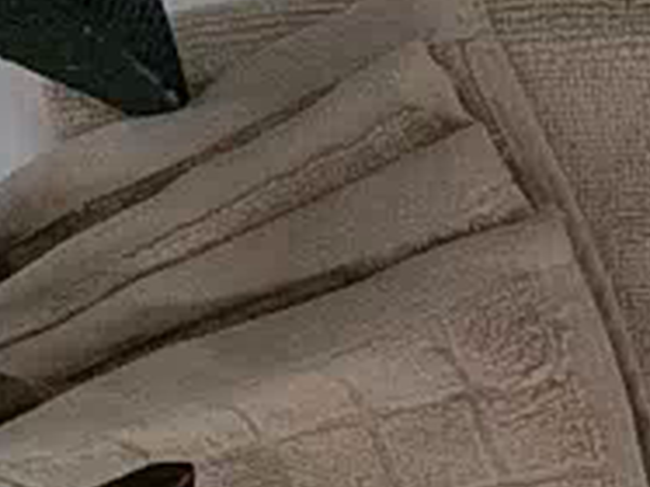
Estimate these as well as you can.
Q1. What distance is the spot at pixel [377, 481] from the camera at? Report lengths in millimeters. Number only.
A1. 230

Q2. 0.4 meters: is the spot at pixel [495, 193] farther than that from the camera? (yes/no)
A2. No.

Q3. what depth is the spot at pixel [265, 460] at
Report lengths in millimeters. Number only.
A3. 238

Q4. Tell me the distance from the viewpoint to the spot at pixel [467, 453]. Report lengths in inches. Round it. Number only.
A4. 9

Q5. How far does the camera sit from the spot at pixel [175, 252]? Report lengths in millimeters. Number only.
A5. 221

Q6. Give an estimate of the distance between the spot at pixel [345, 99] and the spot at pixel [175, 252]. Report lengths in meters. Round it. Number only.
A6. 0.07

